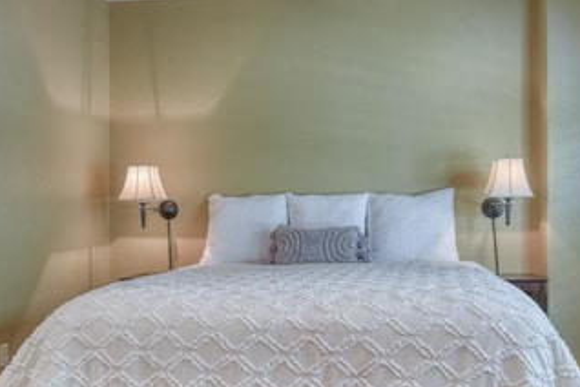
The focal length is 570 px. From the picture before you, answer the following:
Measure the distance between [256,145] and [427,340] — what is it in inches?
93.1

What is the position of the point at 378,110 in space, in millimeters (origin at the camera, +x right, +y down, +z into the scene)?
(598, -557, 3856)

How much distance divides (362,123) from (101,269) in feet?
6.85

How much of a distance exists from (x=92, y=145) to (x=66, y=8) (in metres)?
0.88

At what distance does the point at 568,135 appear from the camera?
3480mm

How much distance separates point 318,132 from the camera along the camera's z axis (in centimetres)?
391

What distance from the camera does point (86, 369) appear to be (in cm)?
202

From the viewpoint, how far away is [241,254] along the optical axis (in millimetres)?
3550

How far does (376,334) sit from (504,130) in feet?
7.65

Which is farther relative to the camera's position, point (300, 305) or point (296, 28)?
point (296, 28)

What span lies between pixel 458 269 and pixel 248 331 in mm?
1337

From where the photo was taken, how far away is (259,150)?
13.0 feet

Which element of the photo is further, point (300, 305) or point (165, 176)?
point (165, 176)

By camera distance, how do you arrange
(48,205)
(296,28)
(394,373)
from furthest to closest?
(296,28) → (48,205) → (394,373)

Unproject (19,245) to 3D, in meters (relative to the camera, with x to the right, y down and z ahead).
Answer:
(-1.46, 0.28, 3.03)

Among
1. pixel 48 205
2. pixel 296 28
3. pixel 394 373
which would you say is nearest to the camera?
pixel 394 373

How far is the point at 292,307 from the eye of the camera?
2.00 metres

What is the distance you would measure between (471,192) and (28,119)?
2752mm

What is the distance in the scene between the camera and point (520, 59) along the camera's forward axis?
374cm

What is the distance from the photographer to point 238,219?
364cm

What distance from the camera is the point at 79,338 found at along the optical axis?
79.9 inches

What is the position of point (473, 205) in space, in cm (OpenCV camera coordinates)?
(121, 8, 374)

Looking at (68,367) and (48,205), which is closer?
(68,367)
